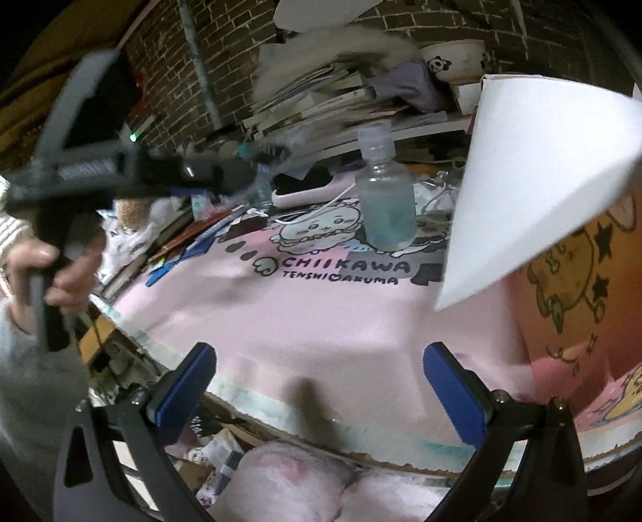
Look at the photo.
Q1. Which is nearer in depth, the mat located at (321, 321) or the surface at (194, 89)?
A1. mat located at (321, 321)

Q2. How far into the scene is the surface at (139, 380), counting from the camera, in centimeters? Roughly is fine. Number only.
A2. 114

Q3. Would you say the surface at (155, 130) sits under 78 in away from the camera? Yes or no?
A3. Yes.

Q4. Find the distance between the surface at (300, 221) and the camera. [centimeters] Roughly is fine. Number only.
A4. 31

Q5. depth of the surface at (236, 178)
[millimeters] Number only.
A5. 130

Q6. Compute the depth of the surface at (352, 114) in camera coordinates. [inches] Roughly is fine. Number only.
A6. 12

